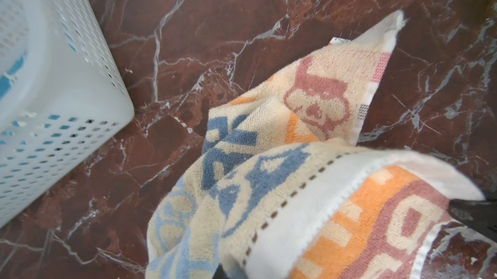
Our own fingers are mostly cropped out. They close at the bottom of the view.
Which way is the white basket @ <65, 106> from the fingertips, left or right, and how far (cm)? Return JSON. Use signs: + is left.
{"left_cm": 13.3}

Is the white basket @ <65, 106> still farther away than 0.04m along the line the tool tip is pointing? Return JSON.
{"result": true}

